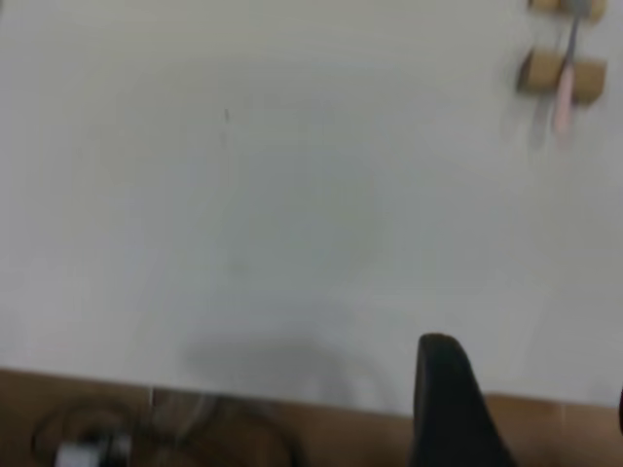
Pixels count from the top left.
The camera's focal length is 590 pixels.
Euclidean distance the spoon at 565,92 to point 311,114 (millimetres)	199
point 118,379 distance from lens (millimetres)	454
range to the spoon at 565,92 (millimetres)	467
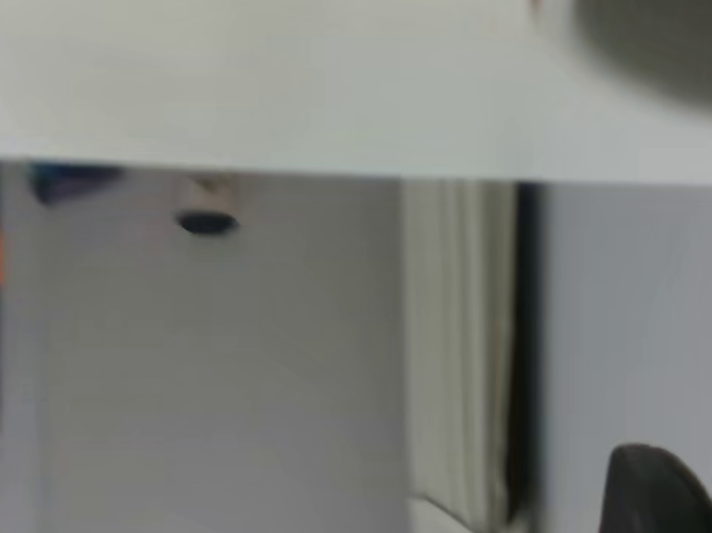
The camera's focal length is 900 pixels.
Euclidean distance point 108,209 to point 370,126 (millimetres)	1073
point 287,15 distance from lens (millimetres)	322
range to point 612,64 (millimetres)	369
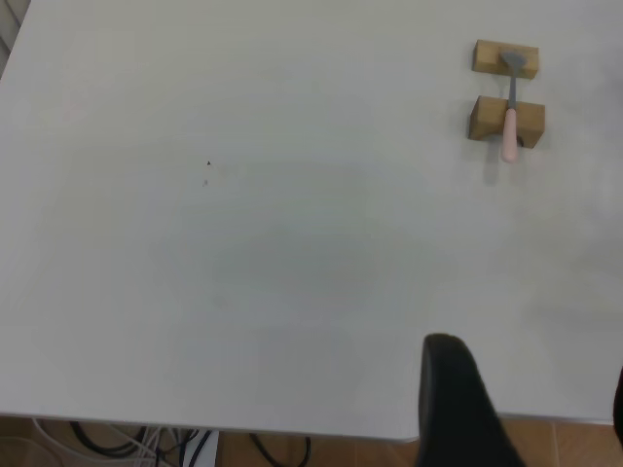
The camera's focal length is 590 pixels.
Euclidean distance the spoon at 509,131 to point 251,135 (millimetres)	232
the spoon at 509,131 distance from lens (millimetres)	527
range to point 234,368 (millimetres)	461
